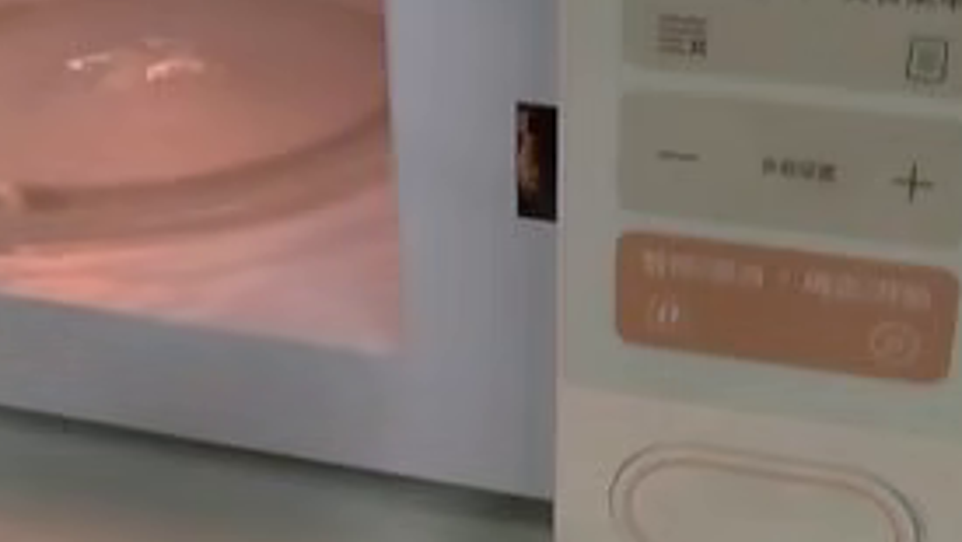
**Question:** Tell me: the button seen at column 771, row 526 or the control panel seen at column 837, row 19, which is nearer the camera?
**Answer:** The closer one is the control panel.

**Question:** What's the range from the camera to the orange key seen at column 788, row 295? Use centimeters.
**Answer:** 24 centimeters.

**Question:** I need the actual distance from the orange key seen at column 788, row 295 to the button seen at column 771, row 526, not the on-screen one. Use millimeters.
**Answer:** Best guess: 50 millimeters.

